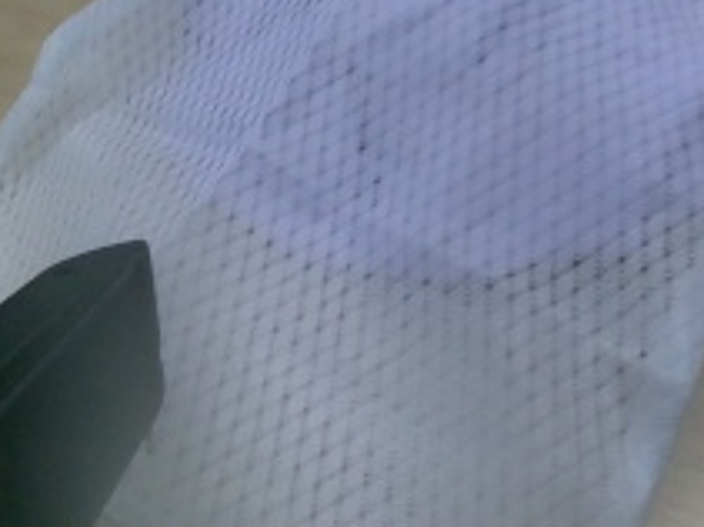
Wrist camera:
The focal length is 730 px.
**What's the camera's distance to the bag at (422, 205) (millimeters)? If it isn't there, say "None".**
227 mm

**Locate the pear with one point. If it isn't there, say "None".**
None

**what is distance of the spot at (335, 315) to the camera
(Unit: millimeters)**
224 mm

